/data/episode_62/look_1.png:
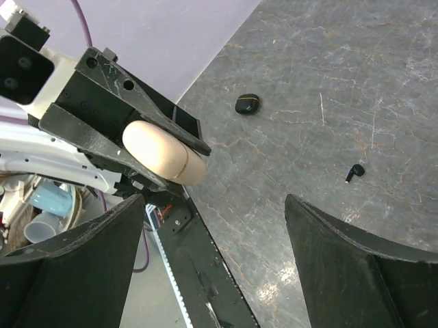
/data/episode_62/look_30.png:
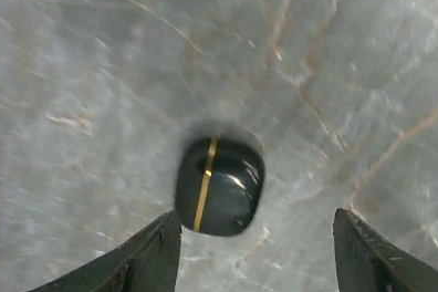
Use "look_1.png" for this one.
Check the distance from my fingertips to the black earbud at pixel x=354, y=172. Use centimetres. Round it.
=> 32
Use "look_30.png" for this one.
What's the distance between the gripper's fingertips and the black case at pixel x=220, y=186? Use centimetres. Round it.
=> 7
